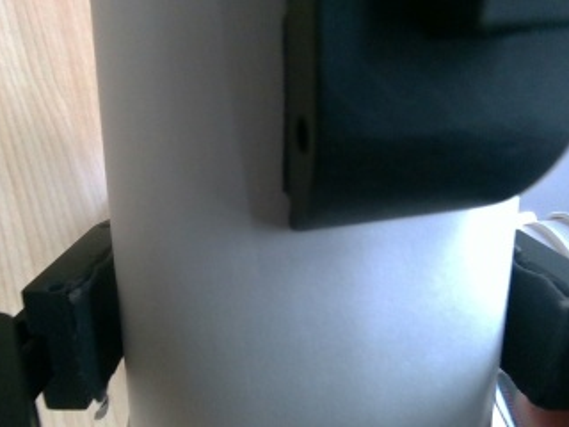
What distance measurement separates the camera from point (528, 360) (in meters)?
0.068

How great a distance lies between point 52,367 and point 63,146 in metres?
0.185

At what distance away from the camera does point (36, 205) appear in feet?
0.580

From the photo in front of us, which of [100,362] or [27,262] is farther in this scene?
[27,262]

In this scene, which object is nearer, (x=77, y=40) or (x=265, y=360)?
(x=265, y=360)

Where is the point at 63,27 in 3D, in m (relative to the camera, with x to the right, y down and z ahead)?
(-0.154, -0.129, 0.258)

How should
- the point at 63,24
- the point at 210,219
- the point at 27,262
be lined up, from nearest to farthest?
the point at 210,219 < the point at 27,262 < the point at 63,24

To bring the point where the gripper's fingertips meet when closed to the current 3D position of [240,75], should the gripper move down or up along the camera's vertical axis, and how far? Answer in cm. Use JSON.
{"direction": "up", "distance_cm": 2.2}

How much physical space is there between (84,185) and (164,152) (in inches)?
7.80

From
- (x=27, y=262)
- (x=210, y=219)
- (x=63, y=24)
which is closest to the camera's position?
(x=210, y=219)

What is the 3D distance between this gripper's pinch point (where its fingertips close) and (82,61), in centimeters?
24.4

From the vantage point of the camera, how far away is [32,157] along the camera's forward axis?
0.611ft

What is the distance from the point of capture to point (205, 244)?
51 mm

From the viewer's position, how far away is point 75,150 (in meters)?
0.223

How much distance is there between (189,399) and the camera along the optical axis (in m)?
0.059

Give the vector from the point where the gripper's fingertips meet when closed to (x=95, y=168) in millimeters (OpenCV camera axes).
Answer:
(-122, -35, 123)

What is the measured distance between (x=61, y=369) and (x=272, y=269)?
0.042 metres

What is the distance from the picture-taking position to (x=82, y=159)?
0.742ft

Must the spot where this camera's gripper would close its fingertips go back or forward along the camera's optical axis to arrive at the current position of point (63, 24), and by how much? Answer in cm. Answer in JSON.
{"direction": "forward", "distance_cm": 14.7}

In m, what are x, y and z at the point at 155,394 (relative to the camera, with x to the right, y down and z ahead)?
(-0.021, 0.030, 0.063)

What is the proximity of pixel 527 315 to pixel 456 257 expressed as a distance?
0.024m

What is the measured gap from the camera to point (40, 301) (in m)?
0.058

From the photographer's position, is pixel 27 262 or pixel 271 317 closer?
pixel 271 317

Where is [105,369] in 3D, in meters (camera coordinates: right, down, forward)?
(-0.032, 0.028, 0.068)

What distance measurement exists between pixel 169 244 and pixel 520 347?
0.063m

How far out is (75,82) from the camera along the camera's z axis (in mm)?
248
